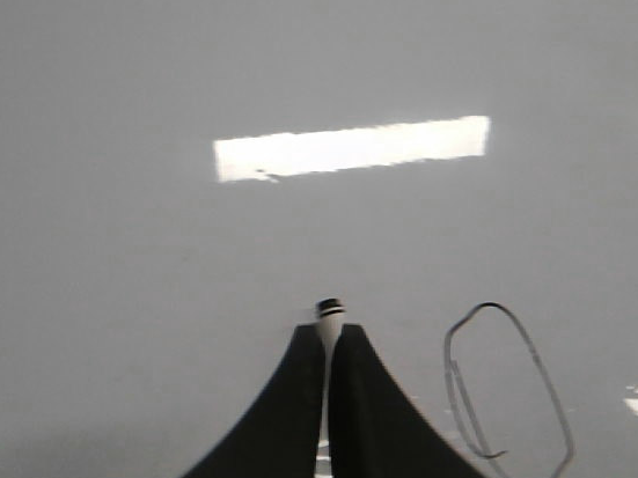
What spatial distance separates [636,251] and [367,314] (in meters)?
0.192

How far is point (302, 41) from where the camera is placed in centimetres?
39.5

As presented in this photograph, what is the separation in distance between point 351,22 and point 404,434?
0.380 m

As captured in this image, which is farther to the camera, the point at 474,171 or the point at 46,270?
the point at 474,171

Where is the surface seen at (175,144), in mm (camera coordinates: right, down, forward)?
(-90, -60, 355)

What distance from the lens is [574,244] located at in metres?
0.376

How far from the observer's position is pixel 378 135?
380 millimetres

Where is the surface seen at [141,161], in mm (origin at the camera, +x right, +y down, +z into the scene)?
(-108, -48, 347)

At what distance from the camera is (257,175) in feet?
1.171

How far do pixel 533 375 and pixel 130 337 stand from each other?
232mm

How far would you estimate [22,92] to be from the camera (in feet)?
1.131

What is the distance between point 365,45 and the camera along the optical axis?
1.322 ft

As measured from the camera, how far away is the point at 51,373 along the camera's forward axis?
30.4 centimetres

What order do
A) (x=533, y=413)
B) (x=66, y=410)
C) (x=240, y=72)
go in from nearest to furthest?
(x=66, y=410), (x=533, y=413), (x=240, y=72)

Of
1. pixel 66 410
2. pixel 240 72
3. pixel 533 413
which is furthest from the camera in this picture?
pixel 240 72

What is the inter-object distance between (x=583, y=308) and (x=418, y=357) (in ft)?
0.374

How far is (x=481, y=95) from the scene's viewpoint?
0.405 meters

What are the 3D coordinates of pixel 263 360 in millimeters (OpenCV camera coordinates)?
(-31, 67, 323)

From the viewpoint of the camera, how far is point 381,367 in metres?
0.093

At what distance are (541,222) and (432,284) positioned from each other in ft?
0.299

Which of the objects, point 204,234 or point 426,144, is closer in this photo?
point 204,234

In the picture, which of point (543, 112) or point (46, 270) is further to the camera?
point (543, 112)

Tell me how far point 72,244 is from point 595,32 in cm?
41.4
